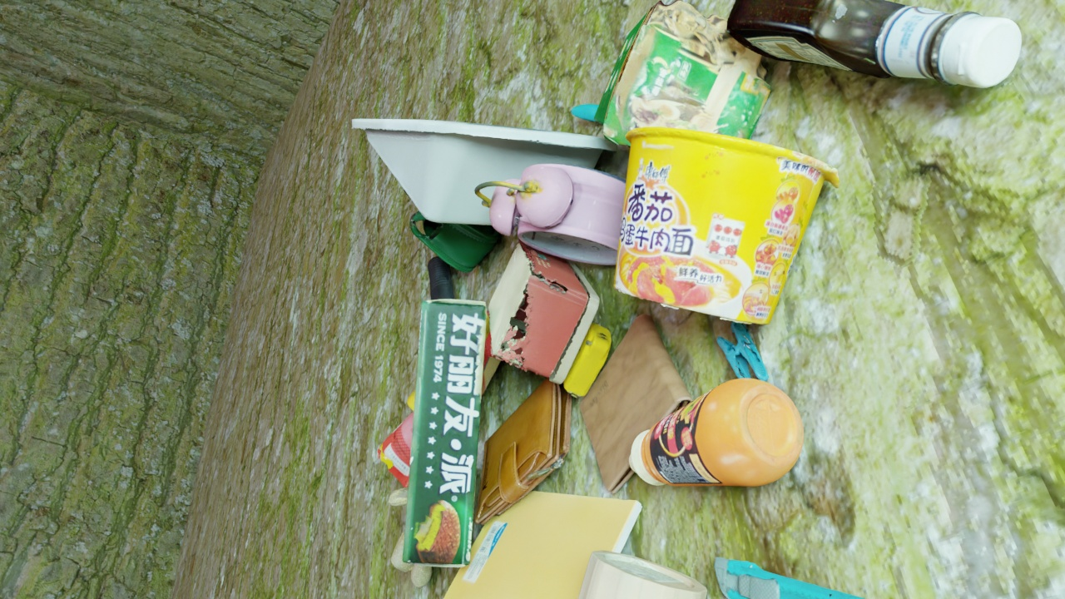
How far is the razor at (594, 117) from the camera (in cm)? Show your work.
Opposite edges: (574, 106), (628, 144)
Physical size across the view ≈ 6.7 cm
Apparent size = √((628 - 574)² + (144 - 106)²) = 66 px
Focal length ≈ 760 px
Depth = focal length × physical size / apparent size = 760 × 6.7 / 66 = 77.2 cm
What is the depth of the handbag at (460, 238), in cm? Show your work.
Opposite edges: (409, 222), (499, 239)
Physical size across the view ≈ 11.6 cm
Apparent size = √((499 - 409)² + (239 - 222)²) = 92 px
Depth = focal length × physical size / apparent size = 760 × 11.6 / 92 = 95.8 cm
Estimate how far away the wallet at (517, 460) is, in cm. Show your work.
Opposite edges: (571, 407), (477, 504)
Physical size across the view ≈ 12.7 cm
Apparent size = √((571 - 477)² + (504 - 407)²) = 135 px
Depth = focal length × physical size / apparent size = 760 × 12.7 / 135 = 71.5 cm
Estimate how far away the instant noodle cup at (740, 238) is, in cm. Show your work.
Opposite edges: (628, 133), (838, 184)
Physical size across the view ≈ 14.6 cm
Apparent size = √((838 - 628)² + (184 - 133)²) = 216 px
Depth = focal length × physical size / apparent size = 760 × 14.6 / 216 = 51.4 cm
